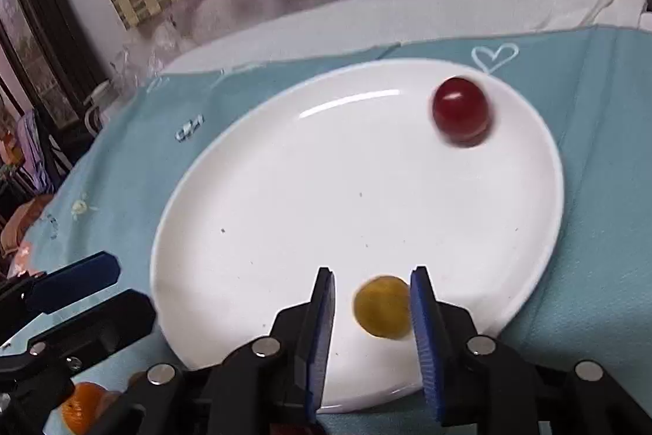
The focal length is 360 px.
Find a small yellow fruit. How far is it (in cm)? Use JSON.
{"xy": [381, 305], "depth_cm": 14.6}
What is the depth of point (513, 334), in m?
0.14
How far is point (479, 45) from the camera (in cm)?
30.5
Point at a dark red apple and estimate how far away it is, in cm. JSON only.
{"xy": [460, 110], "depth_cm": 20.7}
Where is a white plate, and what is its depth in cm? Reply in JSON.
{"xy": [262, 215], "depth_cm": 24.2}
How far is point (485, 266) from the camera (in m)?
0.17
